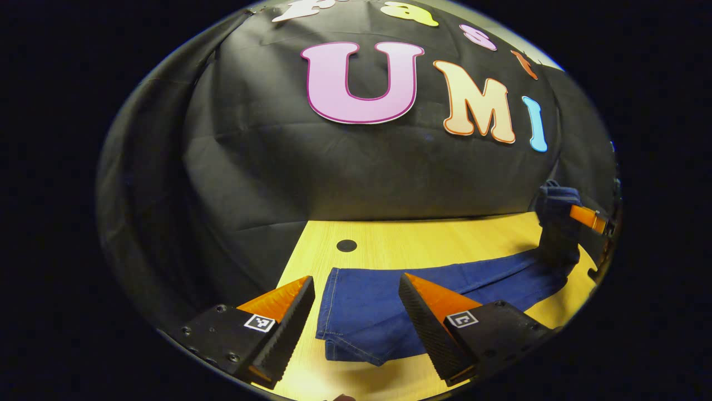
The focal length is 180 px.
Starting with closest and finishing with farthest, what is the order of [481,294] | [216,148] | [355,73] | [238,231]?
[481,294], [355,73], [216,148], [238,231]

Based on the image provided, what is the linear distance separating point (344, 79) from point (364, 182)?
0.318 m

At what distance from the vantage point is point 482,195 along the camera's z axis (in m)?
0.492

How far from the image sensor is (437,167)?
0.446 m

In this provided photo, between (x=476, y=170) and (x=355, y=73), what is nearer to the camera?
(x=355, y=73)

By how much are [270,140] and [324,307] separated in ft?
1.477

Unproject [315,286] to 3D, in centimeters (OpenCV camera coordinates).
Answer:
(-7.7, 18.0, 30.4)

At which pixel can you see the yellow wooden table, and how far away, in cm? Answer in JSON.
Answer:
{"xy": [423, 236], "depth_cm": 46.0}

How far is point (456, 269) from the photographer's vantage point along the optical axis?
1.008 feet

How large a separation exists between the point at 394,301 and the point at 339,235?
27.2cm

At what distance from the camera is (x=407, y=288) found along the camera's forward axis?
0.408 ft

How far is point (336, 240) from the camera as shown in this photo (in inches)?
18.23

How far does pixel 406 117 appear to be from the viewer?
0.379 m

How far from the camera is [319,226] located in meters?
0.533

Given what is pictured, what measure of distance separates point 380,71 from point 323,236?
1.715ft

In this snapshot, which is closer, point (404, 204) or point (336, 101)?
point (336, 101)

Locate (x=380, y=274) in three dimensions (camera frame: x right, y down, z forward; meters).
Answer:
(0.050, 0.157, 0.324)

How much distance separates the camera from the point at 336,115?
376 millimetres
